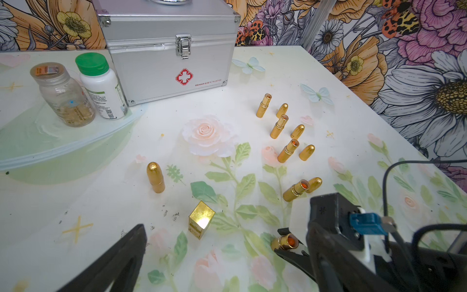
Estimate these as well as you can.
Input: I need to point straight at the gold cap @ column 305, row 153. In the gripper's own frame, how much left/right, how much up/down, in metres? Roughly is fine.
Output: 0.17m to the right and 0.10m down
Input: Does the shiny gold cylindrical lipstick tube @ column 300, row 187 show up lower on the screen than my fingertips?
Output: No
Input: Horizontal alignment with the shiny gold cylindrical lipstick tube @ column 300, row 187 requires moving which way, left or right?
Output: Right
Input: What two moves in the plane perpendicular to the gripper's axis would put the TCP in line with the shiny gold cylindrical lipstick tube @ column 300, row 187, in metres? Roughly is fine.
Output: 0.12m to the right and 0.09m down
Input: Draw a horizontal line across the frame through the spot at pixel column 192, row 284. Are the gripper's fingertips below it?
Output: No
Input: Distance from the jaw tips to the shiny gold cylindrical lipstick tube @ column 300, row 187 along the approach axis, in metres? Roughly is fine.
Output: Approximately 0.14m
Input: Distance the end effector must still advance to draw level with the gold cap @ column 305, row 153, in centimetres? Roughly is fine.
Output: Approximately 24cm
